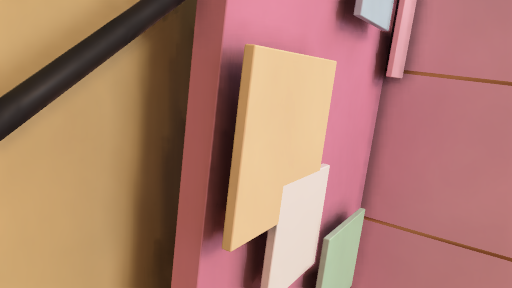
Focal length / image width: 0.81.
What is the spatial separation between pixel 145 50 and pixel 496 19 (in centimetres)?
72.7

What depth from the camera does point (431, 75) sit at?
91.8 cm

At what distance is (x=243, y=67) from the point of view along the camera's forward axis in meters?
0.38

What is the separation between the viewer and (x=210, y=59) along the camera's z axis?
0.41m

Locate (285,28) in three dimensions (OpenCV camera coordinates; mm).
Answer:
(36, -139, 503)

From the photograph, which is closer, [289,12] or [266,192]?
[266,192]

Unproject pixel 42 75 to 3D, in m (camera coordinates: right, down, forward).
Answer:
(-0.156, -0.050, 0.304)

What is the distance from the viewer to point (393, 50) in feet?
2.78

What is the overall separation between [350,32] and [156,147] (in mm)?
387

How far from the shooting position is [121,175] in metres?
0.50

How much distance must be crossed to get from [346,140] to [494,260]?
42.9cm

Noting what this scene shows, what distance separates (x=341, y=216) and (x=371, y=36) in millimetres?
377

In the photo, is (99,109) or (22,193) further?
(99,109)

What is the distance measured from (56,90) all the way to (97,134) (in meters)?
0.15

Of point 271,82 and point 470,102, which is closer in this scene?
point 271,82

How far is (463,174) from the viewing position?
0.91 m

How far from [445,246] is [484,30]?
47.4 cm

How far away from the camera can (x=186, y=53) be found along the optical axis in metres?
0.55

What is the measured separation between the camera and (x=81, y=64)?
1.055ft

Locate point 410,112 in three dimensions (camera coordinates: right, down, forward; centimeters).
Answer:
(35.1, -7.2, 94.7)

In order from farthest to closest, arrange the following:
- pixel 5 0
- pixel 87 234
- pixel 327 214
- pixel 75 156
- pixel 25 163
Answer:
pixel 327 214 → pixel 87 234 → pixel 75 156 → pixel 25 163 → pixel 5 0

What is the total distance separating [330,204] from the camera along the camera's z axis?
807mm

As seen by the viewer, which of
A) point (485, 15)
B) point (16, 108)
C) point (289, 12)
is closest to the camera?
point (16, 108)
